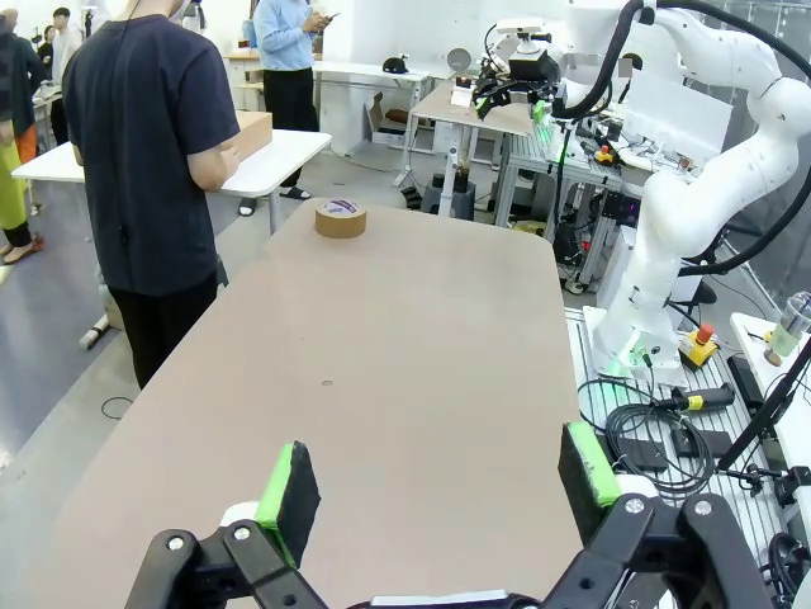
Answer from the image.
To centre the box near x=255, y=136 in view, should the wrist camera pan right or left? left
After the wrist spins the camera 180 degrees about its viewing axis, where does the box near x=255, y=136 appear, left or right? right
